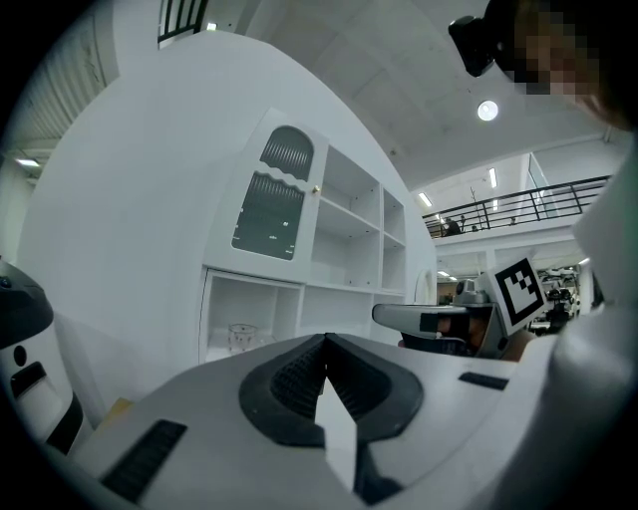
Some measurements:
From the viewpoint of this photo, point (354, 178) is 79.7 cm away.
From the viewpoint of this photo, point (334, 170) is 75.8 cm away.
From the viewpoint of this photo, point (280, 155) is 45.0 cm away.
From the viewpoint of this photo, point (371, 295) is 103.7 cm away.
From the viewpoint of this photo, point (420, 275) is 153.7 cm away.
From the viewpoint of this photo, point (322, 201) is 55.6 cm away.
